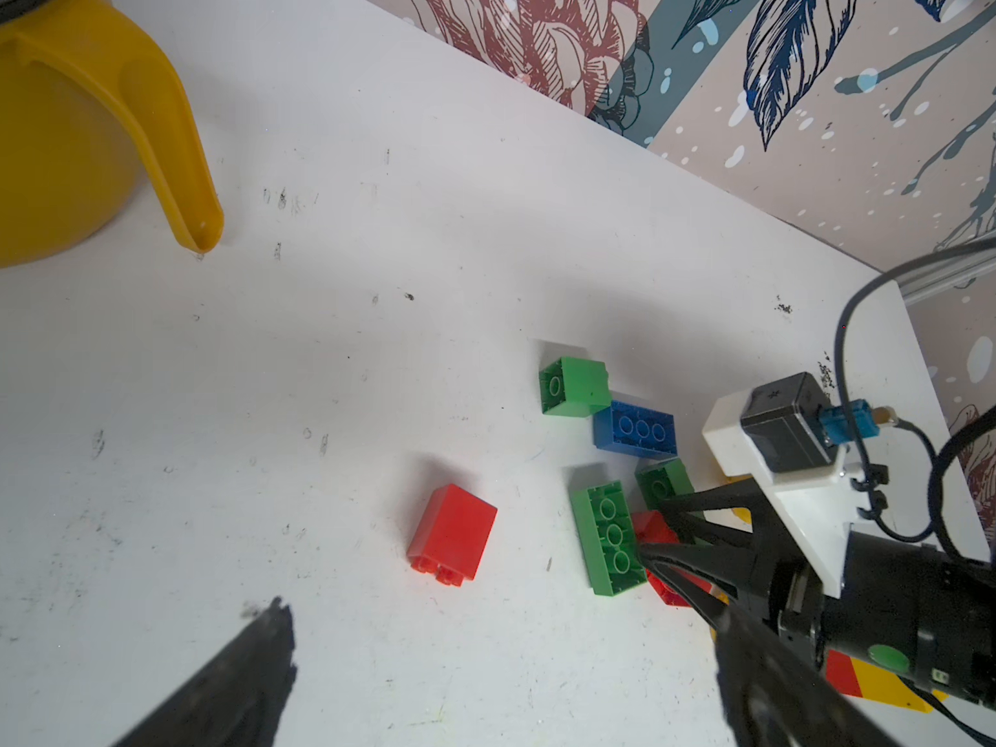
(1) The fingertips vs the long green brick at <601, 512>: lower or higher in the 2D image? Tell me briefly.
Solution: In the 2D image, the fingertips appear lower than the long green brick at <601, 512>.
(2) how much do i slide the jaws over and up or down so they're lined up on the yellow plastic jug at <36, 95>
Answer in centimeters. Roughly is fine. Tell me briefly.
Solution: Adjust 16 centimetres left and 10 centimetres up.
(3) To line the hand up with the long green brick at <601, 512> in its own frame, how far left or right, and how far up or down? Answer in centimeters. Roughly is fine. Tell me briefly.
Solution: Go 7 centimetres right and 12 centimetres down.
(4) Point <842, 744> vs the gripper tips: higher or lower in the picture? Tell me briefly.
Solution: Point <842, 744> is lower in the picture.
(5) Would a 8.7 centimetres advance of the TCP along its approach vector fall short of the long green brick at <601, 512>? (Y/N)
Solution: Y.
